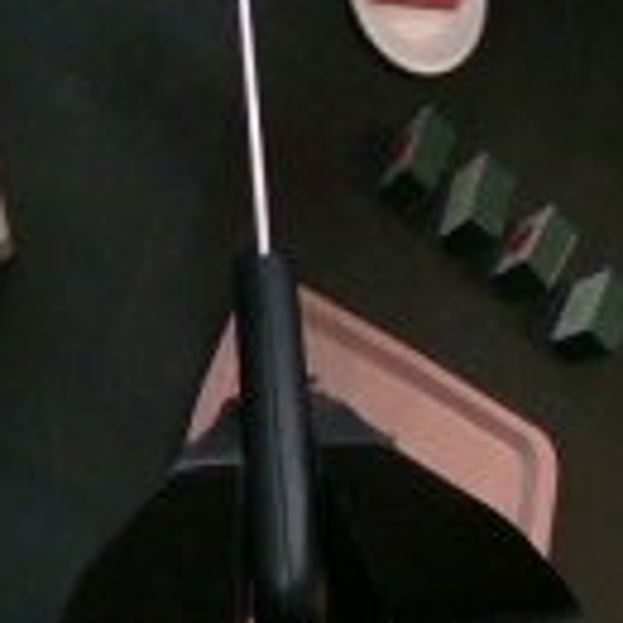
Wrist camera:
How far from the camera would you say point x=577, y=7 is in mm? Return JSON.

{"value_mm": 519}

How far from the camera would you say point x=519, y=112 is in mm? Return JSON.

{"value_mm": 495}

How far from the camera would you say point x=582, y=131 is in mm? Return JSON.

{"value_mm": 507}

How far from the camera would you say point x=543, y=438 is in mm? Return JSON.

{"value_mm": 453}

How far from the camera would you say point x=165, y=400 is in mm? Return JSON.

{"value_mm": 403}

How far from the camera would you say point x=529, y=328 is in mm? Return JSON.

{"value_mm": 475}

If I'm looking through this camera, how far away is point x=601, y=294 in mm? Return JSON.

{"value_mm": 450}

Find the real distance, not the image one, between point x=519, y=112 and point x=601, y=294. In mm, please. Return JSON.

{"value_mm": 106}

